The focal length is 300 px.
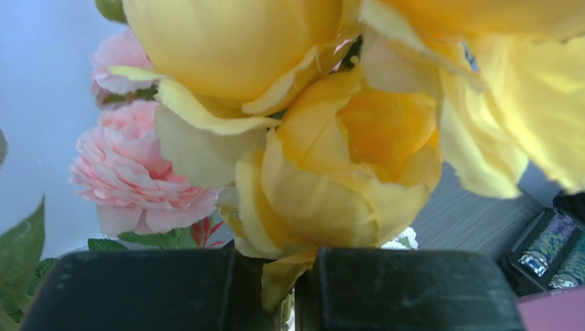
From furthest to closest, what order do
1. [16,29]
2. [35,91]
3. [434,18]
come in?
1. [35,91]
2. [16,29]
3. [434,18]

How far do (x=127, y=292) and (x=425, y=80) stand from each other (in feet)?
0.203

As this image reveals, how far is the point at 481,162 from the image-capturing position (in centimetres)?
6.6

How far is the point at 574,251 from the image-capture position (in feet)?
1.778

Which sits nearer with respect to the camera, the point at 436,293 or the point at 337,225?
the point at 436,293

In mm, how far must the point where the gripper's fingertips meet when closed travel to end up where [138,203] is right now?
68

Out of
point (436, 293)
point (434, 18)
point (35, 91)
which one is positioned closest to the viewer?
point (436, 293)

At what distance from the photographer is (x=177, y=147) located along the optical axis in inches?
2.98

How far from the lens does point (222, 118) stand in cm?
6.8

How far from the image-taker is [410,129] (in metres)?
0.069

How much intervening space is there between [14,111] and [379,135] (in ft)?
1.367

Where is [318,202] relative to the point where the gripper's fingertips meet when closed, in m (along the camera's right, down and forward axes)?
(0.009, -0.011, -0.086)

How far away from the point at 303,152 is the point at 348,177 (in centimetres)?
1.1

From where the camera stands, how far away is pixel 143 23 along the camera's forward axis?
62 millimetres

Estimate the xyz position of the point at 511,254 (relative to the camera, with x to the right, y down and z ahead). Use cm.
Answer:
(39.5, 16.0, 53.1)

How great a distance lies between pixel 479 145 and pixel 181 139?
69 millimetres

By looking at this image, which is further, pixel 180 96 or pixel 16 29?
pixel 16 29

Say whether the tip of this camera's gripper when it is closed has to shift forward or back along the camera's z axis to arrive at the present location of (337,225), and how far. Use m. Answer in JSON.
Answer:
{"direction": "back", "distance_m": 0.084}

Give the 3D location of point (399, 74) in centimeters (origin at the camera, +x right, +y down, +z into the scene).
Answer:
(2.2, -1.9, 6.1)

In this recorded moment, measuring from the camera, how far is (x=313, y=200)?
0.063 metres

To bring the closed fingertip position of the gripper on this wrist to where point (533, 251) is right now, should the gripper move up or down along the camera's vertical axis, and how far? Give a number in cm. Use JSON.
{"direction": "down", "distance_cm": 13.6}

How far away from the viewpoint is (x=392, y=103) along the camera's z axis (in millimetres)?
68

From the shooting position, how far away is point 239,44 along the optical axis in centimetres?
6.2

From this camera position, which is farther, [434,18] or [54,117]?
[54,117]

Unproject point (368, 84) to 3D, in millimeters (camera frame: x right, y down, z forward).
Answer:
(16, -18, 64)

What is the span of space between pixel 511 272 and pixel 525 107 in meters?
0.613

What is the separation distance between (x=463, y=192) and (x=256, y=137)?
2.437 ft
